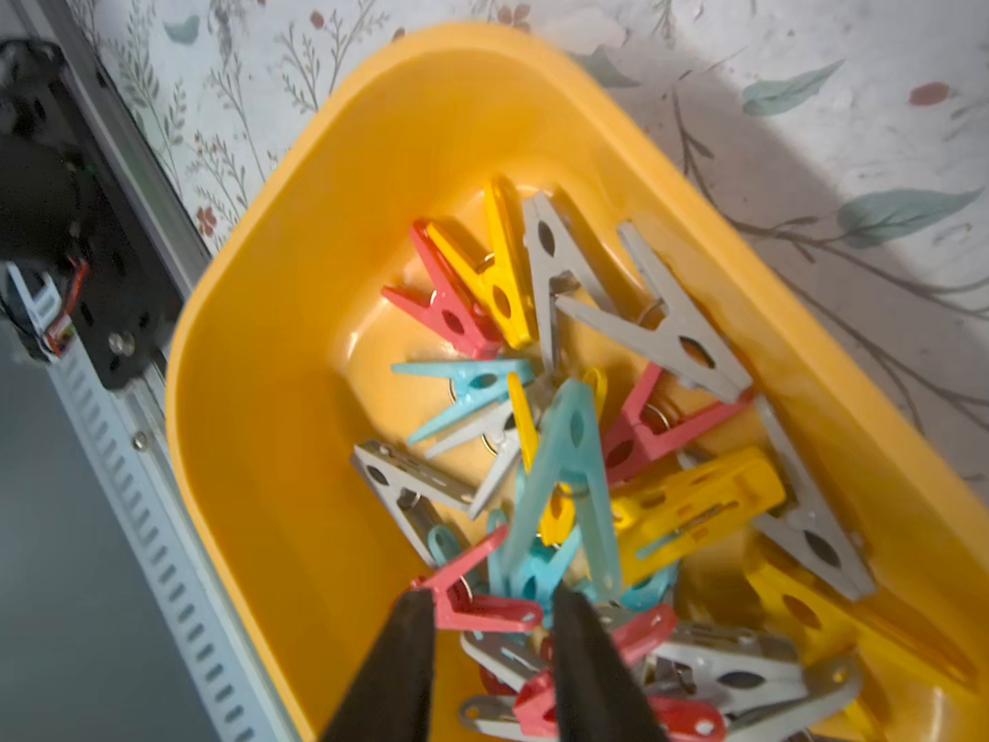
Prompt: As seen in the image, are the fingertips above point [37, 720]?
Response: Yes.

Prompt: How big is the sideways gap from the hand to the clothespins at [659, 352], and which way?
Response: Right by 4.9 cm.

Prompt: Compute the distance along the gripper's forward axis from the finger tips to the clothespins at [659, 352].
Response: 6.1 cm.

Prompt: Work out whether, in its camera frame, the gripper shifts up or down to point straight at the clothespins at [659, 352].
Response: Up.

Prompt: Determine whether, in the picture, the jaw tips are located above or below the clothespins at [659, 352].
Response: Below.

